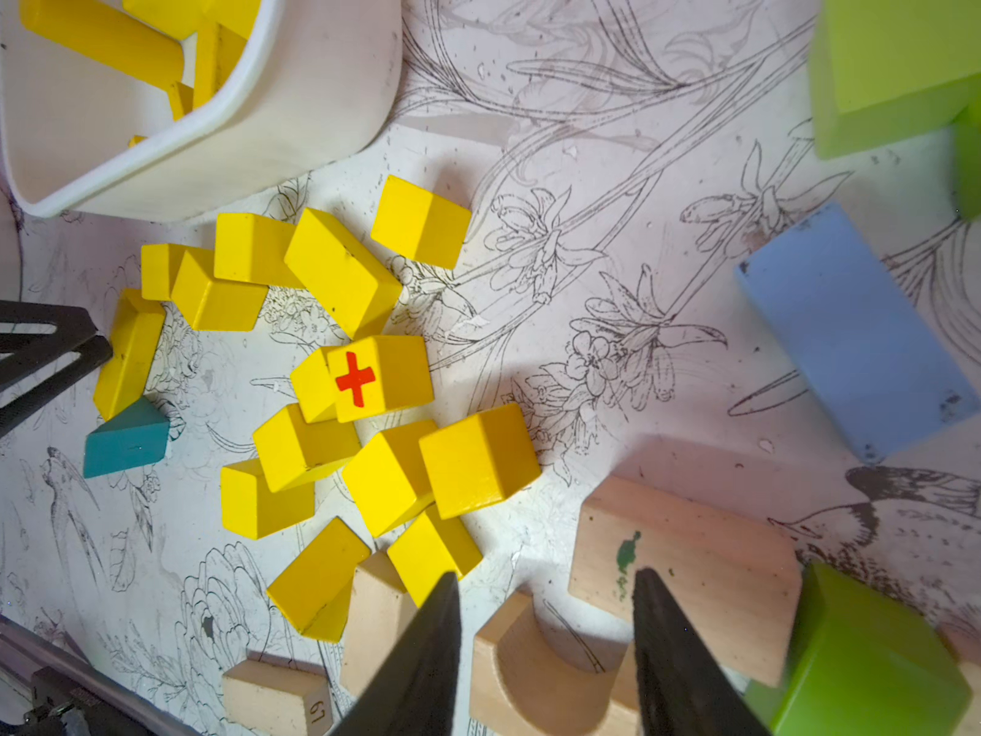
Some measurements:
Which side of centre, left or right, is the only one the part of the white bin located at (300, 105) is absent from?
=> Right.
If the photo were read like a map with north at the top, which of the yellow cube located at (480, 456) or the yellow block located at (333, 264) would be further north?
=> The yellow block.
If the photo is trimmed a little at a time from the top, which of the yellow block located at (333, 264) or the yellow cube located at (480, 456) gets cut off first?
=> The yellow block.
